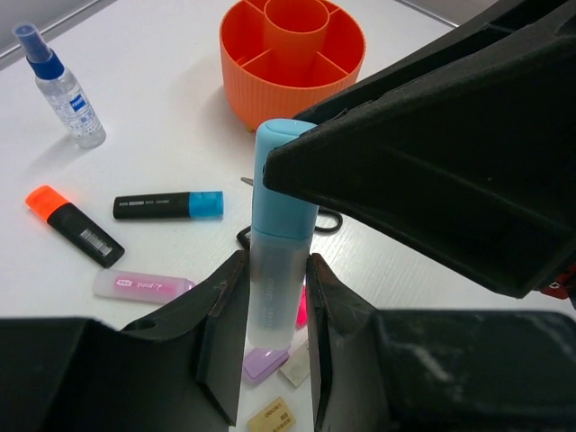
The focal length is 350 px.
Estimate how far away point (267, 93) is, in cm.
32.6
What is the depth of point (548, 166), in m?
0.08
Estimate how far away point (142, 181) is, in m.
0.36
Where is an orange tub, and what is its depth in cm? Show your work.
Position in the image: (291, 53)
Endpoints: (222, 64), (360, 64)
Size in pixels = 360 - 222 = 138 px
True size: about 14.0 cm
Depth = focal length * true size / size in pixels = 350 * 14.0 / 138 = 35.5 cm
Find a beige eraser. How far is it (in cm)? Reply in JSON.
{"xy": [274, 418], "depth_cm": 27.1}
